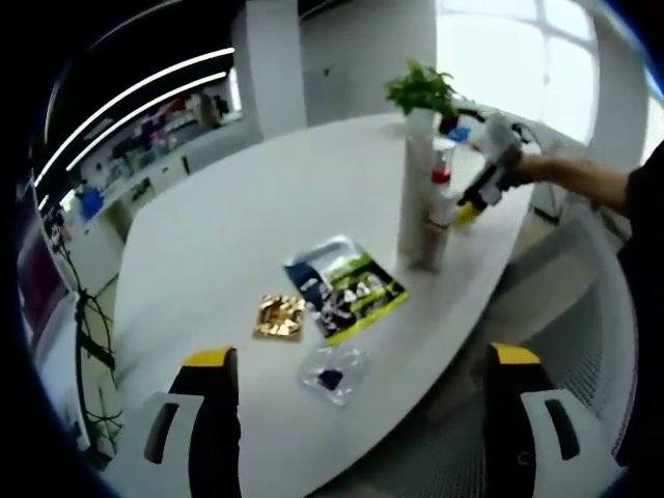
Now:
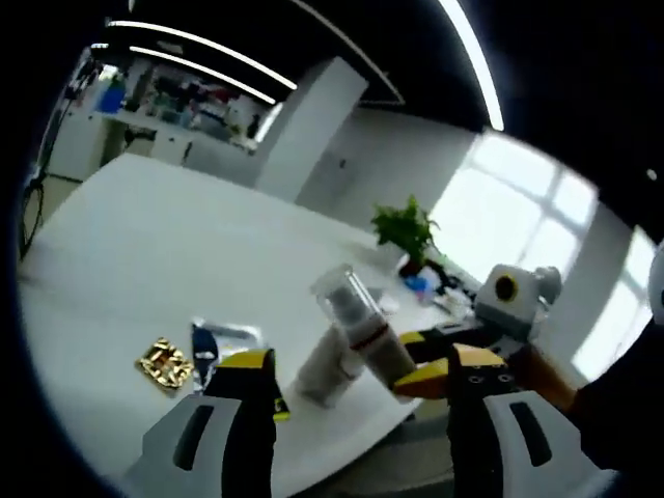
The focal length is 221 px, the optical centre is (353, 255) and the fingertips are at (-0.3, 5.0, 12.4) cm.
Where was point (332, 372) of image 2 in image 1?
[426, 230]
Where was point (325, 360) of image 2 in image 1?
[414, 220]
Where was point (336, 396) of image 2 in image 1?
[441, 253]
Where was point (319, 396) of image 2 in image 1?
[424, 263]
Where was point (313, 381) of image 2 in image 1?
[413, 249]
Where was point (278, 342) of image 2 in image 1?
[365, 235]
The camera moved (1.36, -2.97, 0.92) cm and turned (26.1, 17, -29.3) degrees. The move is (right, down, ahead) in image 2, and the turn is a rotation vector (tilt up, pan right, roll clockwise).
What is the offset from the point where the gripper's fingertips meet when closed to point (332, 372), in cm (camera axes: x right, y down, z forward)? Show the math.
Match in image 1: (426, 230)
Lens distortion: too large to triangulate
Depth by eye ≈ 24.1 cm
Right of the camera ≈ -2.6 cm
Down from the camera ≈ 14.2 cm
Offset = (right, down, depth) − fingertips = (-2.6, 14.2, 24.1) − (-0.3, 5.0, 12.4) = (-2.3, 9.2, 11.7) cm
Between the fingers? no
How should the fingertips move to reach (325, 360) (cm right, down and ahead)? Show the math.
Match in image 1: (414, 220)
Lens distortion: too large to triangulate
Depth by eye ≈ 23.3 cm
Right of the camera ≈ -3.3 cm
Down from the camera ≈ 12.0 cm
Offset = (right, down, depth) − fingertips = (-3.3, 12.0, 23.3) − (-0.3, 5.0, 12.4) = (-3.0, 7.0, 10.9) cm
Between the fingers? no
